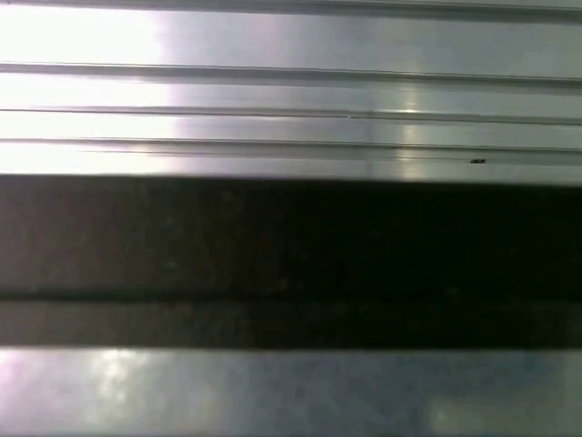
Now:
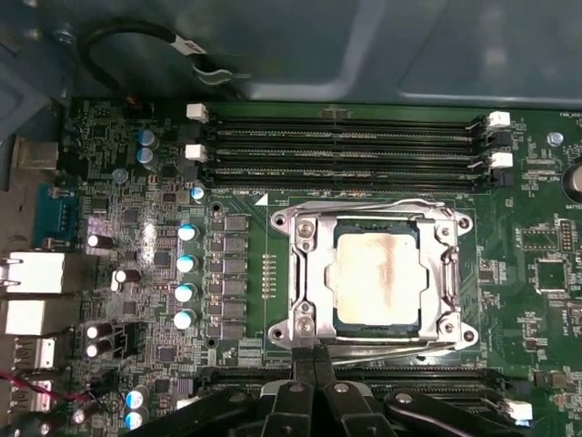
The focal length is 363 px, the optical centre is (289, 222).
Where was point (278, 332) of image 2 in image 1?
out of view
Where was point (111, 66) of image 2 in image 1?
out of view
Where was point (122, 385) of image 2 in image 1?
out of view
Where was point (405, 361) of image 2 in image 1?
out of view
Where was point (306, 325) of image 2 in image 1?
out of view
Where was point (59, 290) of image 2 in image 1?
out of view
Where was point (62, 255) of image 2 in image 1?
out of view
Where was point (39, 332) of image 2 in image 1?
out of view
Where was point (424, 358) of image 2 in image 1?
out of view
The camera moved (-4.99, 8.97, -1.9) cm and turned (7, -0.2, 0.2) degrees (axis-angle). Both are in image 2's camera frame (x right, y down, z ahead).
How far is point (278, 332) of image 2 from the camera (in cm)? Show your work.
In image 1: out of view, so can't triangulate
Depth ≈ 17.7 cm
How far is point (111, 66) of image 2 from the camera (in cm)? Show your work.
In image 1: out of view, so can't triangulate
Depth ≈ 15.7 cm
